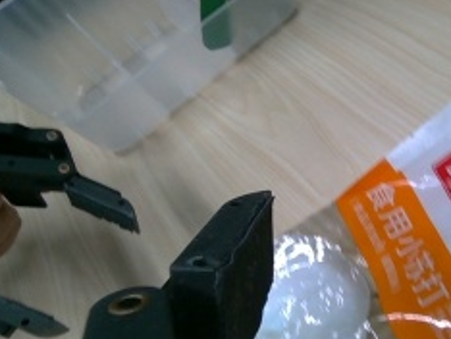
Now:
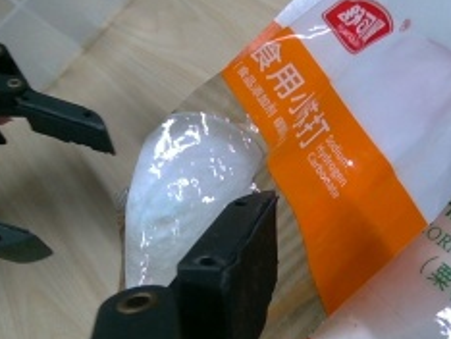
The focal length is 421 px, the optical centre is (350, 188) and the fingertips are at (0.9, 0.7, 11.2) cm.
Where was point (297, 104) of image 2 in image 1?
[405, 247]
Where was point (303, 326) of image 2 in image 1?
out of view
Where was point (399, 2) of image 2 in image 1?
out of view
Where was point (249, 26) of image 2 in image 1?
[338, 130]
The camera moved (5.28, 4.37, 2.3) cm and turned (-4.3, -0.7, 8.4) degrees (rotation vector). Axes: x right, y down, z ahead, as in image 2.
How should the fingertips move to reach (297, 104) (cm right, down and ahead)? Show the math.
Match in image 1: (405, 247)
Lens distortion: small
With the camera's turn undone = (405, 247) rotated by (4.3, 0.7, -8.4) degrees = (416, 206)
Parallax in x = 416 − 297 = 119 px
Pixels from centre = 416 − 350 = 66 px
Depth = (focal length × move right − pixels from centre × move ahead) / parallax = (421 × 5.28 − 66 × 2.3) / 119 = (2222.88 − 151.8) / 119 = 2071.08 / 119 = 17.4 cm
Right of the camera = (x − centre x) × depth / focal length = (297 − 350) × 17.4 / 421 = -2.2 cm
Down from the camera = (y − centre y) × depth / focal length = (104 − 188) × 17.4 / 421 = -3.5 cm
Offset = (right, down, depth) − fingertips = (-2.2, -3.5, 17.4) − (0.9, 0.7, 11.2) = (-3.1, -4.2, 6.2) cm
Would the fingertips close on that exact spot? no
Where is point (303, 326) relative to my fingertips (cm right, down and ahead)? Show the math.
Match in image 1: out of view, so can't triangulate
Depth ≈ 12.0 cm
Right of the camera = (x − centre x) × depth / focal length = (303 − 350) × 12.0 / 421 = -1.3 cm
Down from the camera = (y − centre y) × depth / focal length = (326 − 188) × 12.0 / 421 = 3.9 cm
Offset = (right, down, depth) − fingertips = (-1.3, 3.9, 12.0) − (0.9, 0.7, 11.2) = (-2.2, 3.2, 0.8) cm
Would the fingertips close on that exact spot? no
